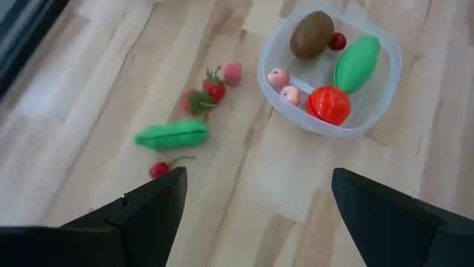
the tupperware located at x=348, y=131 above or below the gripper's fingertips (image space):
Above.
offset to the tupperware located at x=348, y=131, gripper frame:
Right 0.116 m, down 0.034 m, forward 0.166 m.
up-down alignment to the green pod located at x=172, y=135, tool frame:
Down 0.045 m.
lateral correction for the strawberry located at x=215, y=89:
Left 0.041 m.
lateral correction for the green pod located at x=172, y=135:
Left 0.094 m.
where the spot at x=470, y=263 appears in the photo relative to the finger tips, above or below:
Below.
